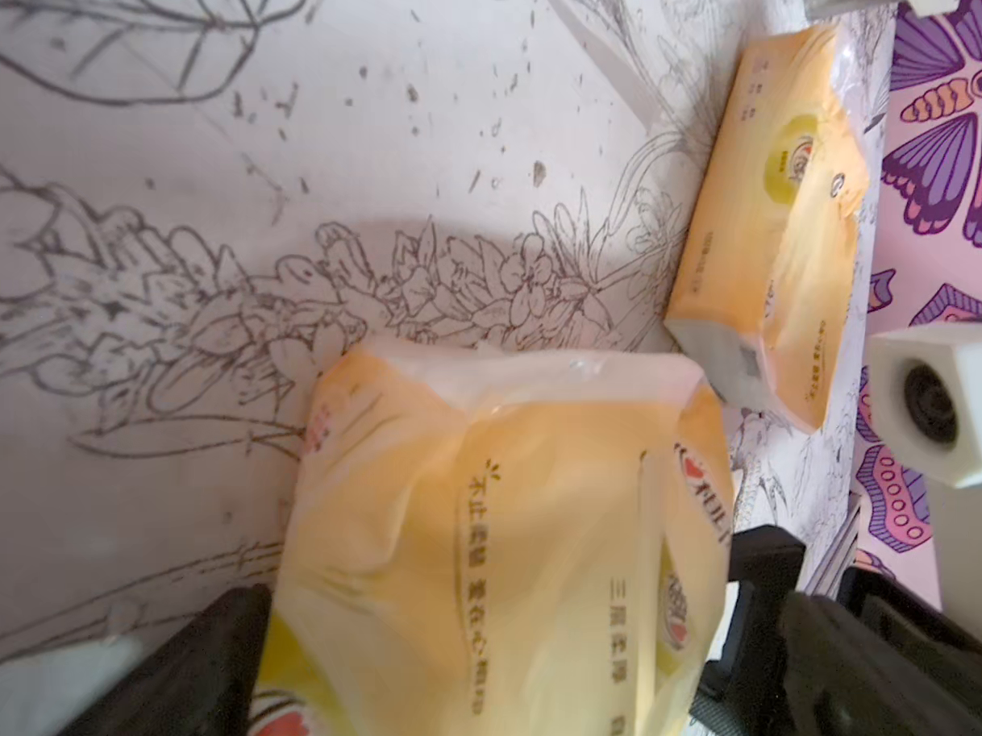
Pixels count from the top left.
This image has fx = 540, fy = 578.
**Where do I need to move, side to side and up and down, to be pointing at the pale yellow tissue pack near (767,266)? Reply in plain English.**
7.9 cm to the right and 2.0 cm up to line up with the pale yellow tissue pack near (767,266).

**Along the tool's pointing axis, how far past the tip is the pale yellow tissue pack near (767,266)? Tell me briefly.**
10.6 cm in the pointing direction.

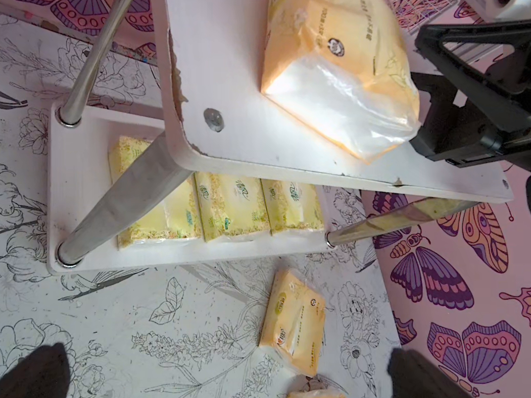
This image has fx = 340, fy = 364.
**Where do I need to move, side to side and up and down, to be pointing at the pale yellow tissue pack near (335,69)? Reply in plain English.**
5.6 cm to the right and 5.2 cm up to line up with the pale yellow tissue pack near (335,69).

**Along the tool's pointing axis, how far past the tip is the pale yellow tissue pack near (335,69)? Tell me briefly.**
12.2 cm in the pointing direction.

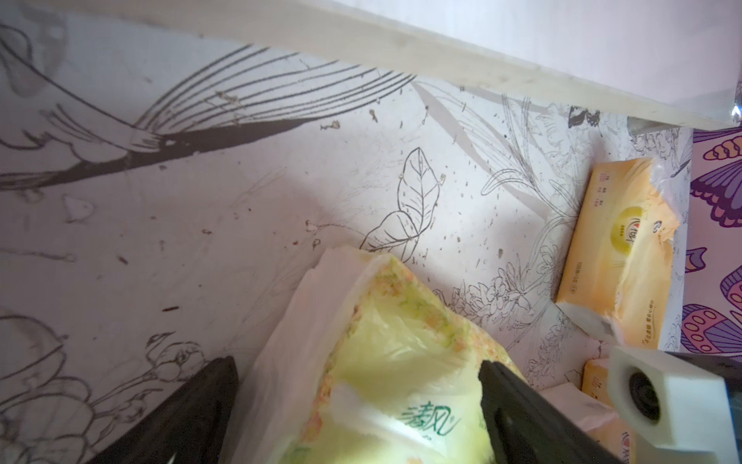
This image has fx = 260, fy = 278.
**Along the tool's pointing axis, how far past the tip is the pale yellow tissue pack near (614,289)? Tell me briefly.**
8.1 cm in the pointing direction.

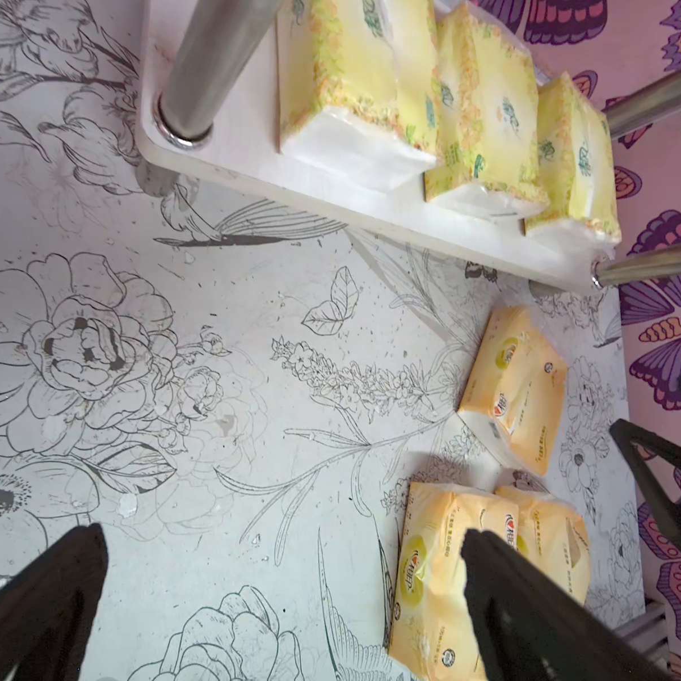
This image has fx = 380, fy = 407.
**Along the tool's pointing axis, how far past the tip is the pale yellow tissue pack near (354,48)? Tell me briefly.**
16.3 cm in the pointing direction.

